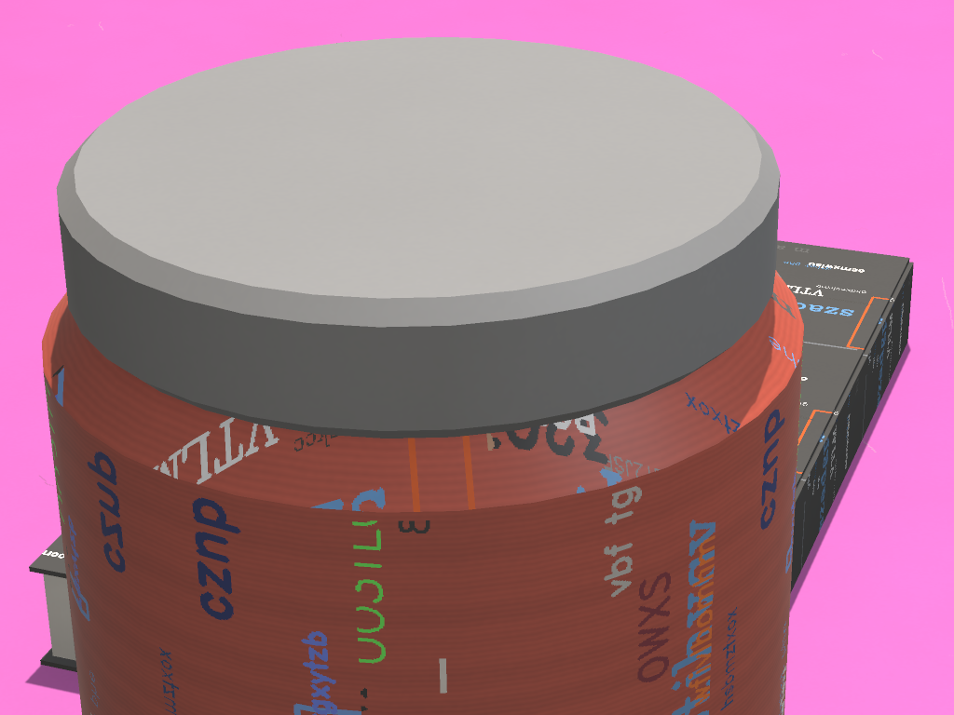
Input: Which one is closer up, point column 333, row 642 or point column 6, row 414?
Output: Point column 333, row 642.
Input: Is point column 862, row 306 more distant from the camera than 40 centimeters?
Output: Yes.
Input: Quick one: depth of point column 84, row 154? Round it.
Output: Approximately 25 centimeters.
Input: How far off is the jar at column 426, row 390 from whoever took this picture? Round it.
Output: Approximately 22 centimeters.
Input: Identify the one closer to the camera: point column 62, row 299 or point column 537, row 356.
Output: Point column 537, row 356.
